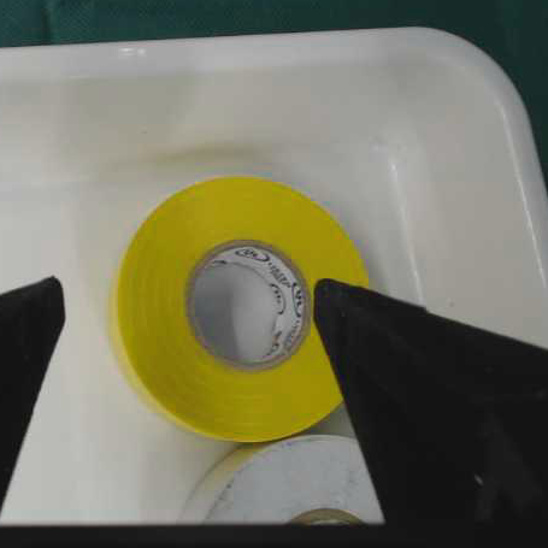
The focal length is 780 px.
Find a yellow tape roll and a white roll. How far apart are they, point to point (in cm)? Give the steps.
Yellow tape roll: pixel (258, 219), depth ≈ 22.0 cm
White roll: pixel (306, 478), depth ≈ 20.9 cm
Offset in the image plane ≈ 7.1 cm
Depth offset = 22.0 − 20.9 = 1.1 cm
Straight-line distance = √(offset in the image plane² + depth offset²) = √(7.1² + 1.1²) = 7.2 cm
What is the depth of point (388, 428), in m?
0.126
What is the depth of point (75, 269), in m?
0.228
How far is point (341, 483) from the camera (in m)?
0.211
